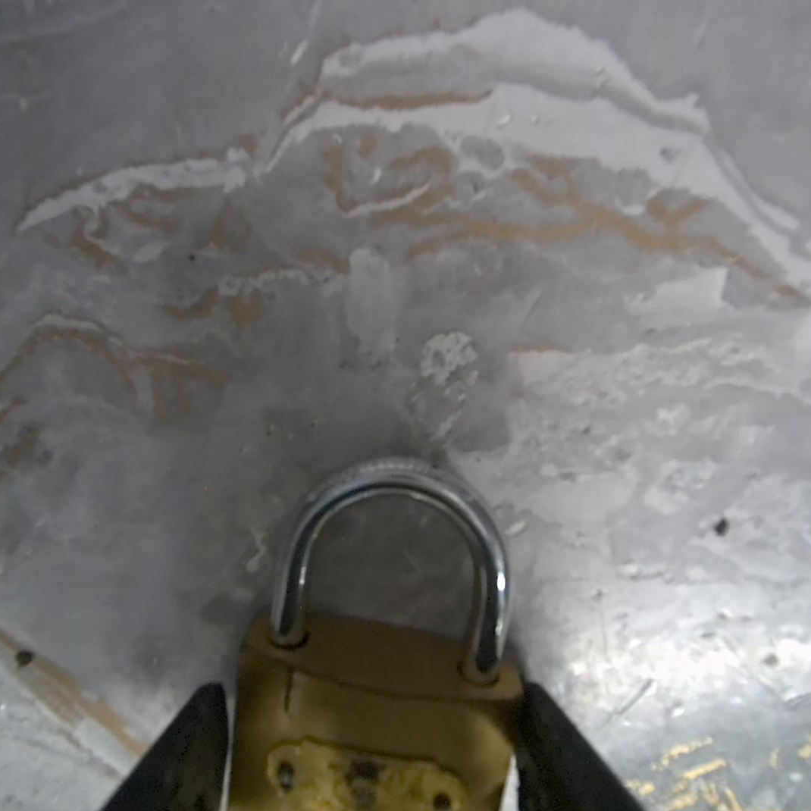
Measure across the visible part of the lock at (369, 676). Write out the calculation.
Actual span: about 4.7 cm
Edge pixels: (240, 655), (519, 701)
Apparent span = sqrt((519 - 240)^2 + (701 - 655)^2) = 283 px
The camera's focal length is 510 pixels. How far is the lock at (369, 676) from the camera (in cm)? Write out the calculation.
Distance from the camera = focal length * actual span / apparent span = 510 * 4.7 / 283 = 8.5 cm
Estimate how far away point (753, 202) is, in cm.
7.7
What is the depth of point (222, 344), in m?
0.089
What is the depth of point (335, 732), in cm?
8.2
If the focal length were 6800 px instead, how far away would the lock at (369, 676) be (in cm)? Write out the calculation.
Distance from the camera = focal length * actual span / apparent span = 6800 * 4.7 / 283 = 112.9 cm
